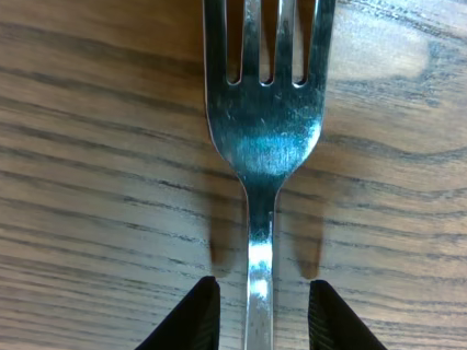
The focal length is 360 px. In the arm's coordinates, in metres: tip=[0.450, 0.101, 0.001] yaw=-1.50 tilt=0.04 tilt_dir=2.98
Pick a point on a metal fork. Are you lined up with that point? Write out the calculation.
Metal fork: pixel (265, 115)
Spot straight below the gripper: (262, 292)
Error right in the picture: about 0.000 m
Error up in the picture: about 0.049 m
Picture right, in the arm's axes = (cos(yaw), sin(yaw)) = (cos(-1.50), sin(-1.50)) = (0.071, -0.997)
Picture up, in the arm's axes = (-sin(yaw), cos(yaw)) = (0.997, 0.071)
Move = error right * picture right + error up * picture up = 0.000 * (0.071, -0.997) + 0.049 * (0.997, 0.071) = (0.049, 0.003) m
Target = tip + move = (0.450, 0.101) + (0.049, 0.003) = (0.499, 0.104) m
Length of the move = sqrt(0.049^2 + 0.003^2) = 0.049 m
Lined up (within 0.02 m)? 0.049 >= 0.02, so no
